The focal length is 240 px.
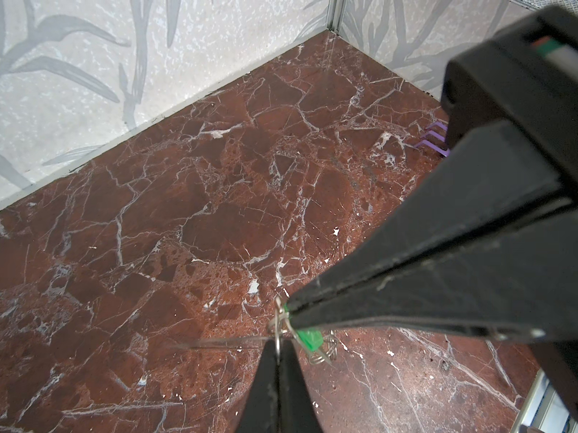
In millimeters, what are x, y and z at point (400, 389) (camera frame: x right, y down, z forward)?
(143, 208, 319)

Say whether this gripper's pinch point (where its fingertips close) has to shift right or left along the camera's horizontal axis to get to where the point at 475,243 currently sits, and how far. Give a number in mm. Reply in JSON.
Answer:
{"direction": "right", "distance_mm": 46}

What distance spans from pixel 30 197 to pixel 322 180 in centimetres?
50.5

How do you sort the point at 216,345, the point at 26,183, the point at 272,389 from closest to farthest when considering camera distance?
the point at 272,389, the point at 216,345, the point at 26,183

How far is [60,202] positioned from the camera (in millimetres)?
396

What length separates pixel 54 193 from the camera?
1.320 ft

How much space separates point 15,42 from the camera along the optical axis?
0.314 metres

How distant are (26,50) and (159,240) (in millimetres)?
305

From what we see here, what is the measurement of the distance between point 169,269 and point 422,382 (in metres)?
0.379

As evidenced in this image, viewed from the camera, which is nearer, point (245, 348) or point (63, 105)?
point (245, 348)

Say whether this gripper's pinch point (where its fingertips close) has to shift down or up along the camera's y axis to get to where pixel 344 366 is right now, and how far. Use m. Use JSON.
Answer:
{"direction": "down", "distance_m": 0.134}

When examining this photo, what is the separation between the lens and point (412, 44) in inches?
24.08

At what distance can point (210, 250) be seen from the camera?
0.379 m

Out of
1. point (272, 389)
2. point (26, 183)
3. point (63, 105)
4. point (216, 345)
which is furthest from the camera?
point (26, 183)

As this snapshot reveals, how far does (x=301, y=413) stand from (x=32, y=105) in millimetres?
548

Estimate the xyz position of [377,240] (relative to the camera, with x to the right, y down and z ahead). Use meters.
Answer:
(0.025, 0.006, 0.071)

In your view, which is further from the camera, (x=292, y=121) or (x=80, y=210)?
(x=292, y=121)

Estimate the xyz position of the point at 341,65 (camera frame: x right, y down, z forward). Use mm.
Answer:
(127, -348, 602)

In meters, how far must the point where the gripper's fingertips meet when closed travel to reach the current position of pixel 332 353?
0.272

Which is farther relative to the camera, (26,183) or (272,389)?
(26,183)

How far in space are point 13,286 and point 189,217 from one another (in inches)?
10.16

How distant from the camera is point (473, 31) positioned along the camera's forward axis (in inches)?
20.32

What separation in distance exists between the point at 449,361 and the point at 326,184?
30.1 cm

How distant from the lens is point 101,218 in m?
0.389

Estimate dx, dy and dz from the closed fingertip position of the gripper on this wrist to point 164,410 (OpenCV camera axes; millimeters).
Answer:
(-147, 169, 196)

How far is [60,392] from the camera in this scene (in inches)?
11.39

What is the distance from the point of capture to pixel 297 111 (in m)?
0.524
